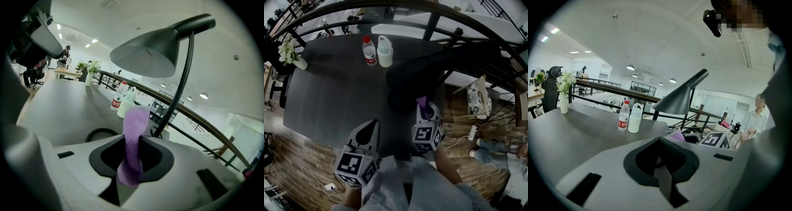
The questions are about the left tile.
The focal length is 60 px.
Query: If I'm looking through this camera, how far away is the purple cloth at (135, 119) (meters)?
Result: 0.101 m
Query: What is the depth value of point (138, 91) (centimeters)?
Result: 622.0 cm
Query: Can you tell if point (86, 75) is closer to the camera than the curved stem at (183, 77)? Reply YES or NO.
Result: NO
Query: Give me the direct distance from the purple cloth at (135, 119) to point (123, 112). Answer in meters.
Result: 0.299 m
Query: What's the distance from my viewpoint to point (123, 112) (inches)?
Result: 15.5 in
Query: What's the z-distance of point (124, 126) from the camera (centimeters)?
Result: 10.3 cm
